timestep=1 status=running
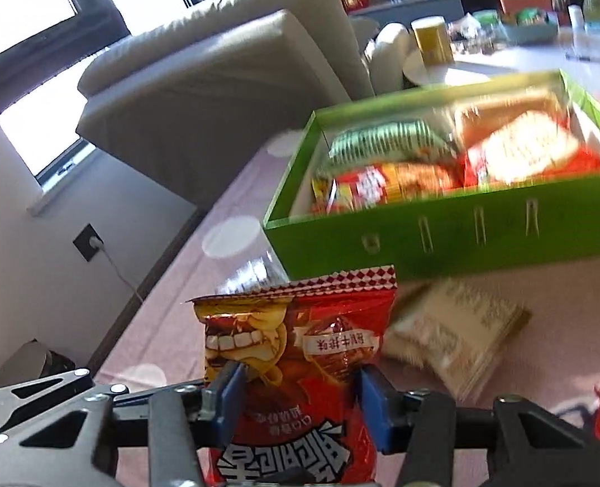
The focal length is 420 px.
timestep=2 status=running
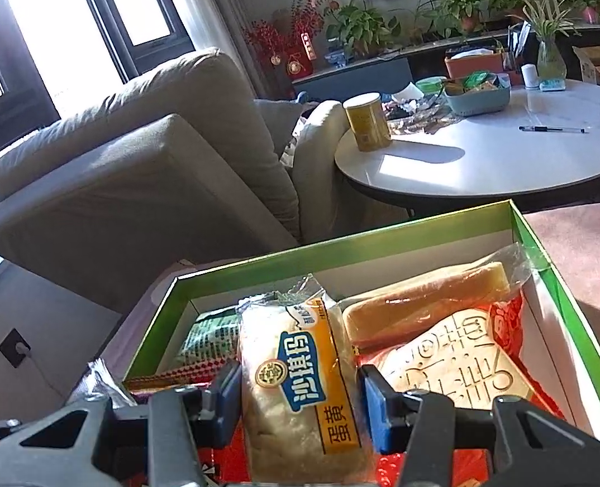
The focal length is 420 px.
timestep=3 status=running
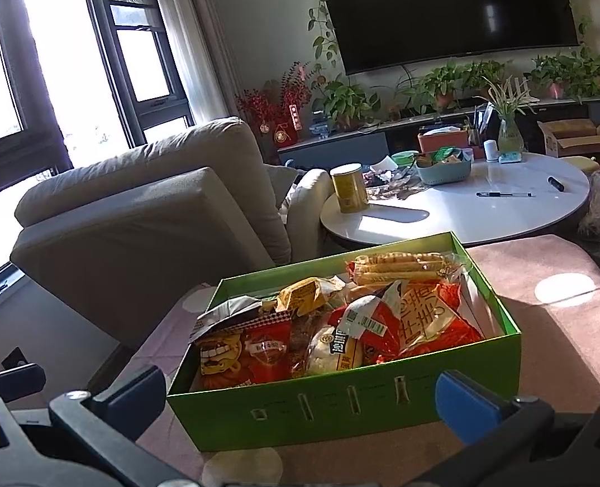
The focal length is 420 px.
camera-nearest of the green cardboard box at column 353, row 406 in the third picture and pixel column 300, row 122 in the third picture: the green cardboard box at column 353, row 406 in the third picture
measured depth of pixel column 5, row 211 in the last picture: 116 cm
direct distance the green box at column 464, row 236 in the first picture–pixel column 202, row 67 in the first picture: 53 cm
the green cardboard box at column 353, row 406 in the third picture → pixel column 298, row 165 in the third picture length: 236 cm
